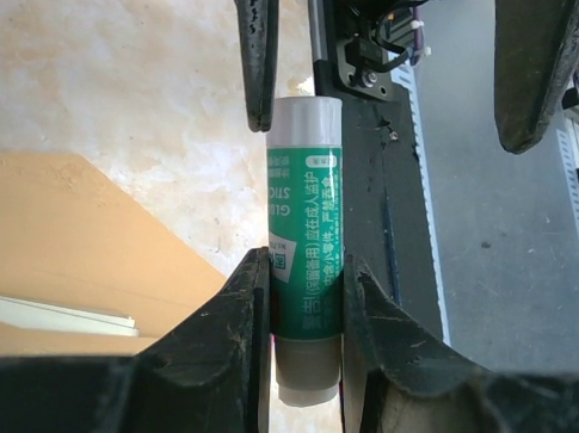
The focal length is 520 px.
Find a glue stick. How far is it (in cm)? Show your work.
Pixel: (303, 136)
Edge pixels: (303, 97), (306, 406)
Span in the image = sqrt((306 - 303)**2 + (406 - 97)**2) = 309 px
Actual span ~ 7.7 cm
Distance from the camera = focal length * actual span / span in the image = 520 * 7.7 / 309 = 13.0 cm
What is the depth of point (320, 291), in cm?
12.7
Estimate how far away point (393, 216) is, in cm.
42.6
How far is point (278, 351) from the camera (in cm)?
13.2
